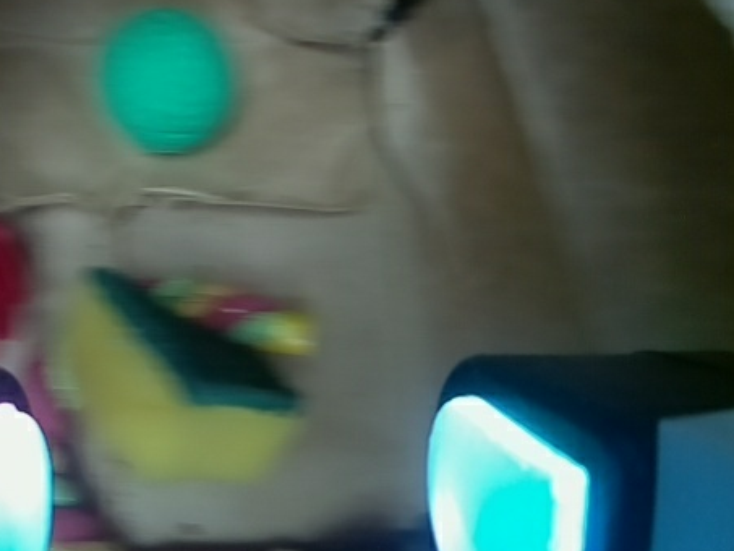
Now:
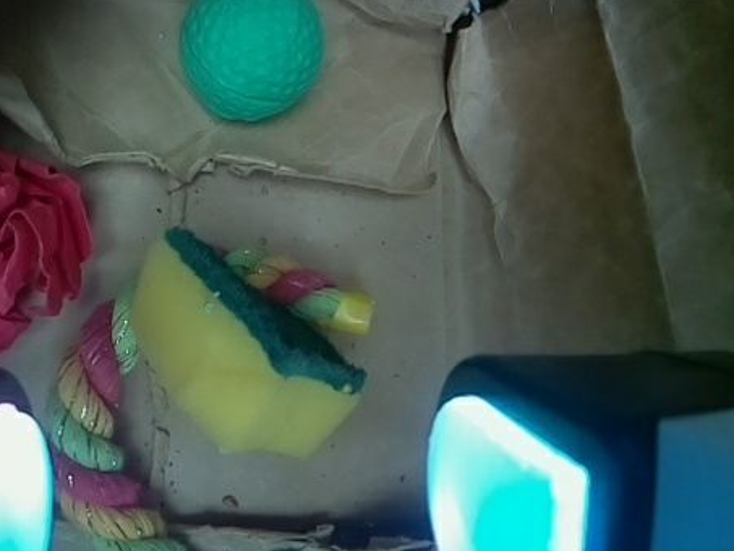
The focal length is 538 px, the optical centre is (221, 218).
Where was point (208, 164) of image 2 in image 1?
[134, 198]
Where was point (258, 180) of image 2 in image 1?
[190, 209]
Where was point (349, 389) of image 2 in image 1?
[276, 413]
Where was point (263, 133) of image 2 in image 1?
[189, 164]
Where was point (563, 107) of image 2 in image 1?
[477, 112]
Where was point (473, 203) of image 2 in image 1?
[410, 213]
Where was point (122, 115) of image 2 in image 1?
[48, 159]
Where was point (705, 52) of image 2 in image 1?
[594, 45]
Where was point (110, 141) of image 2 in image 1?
[36, 185]
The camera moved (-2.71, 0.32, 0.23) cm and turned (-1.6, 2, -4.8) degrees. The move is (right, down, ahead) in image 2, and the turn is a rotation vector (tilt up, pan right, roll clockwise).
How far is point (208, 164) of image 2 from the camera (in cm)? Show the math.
In image 1: (134, 198)
Lens distortion: small
Corrected for the turn = (134, 198) rotated by (1.6, -2, 4.8) degrees = (117, 175)
Parallax in x = 117 − 208 = -91 px
Pixels from centre = 117 − 221 = -104 px
Depth = (focal length × move right − pixels from centre × move ahead) ÷ parallax = (538 × (-2.71) − (-104) × 0.23) ÷ (-91) = (-1457.98 − (-23.92)) ÷ (-91) = -1434.06 ÷ (-91) = 15.8 cm
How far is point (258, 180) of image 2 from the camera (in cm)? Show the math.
In image 1: (190, 209)
Lens distortion: small
Corrected for the turn = (190, 209) rotated by (1.6, -2, 4.8) degrees = (173, 191)
Parallax in x = 173 − 258 = -85 px
Pixels from centre = 173 − 221 = -48 px
Depth = (focal length × move right − pixels from centre × move ahead) ÷ parallax = (538 × (-2.71) − (-48) × 0.23) ÷ (-85) = (-1457.98 − (-11.04)) ÷ (-85) = -1446.94 ÷ (-85) = 17.0 cm
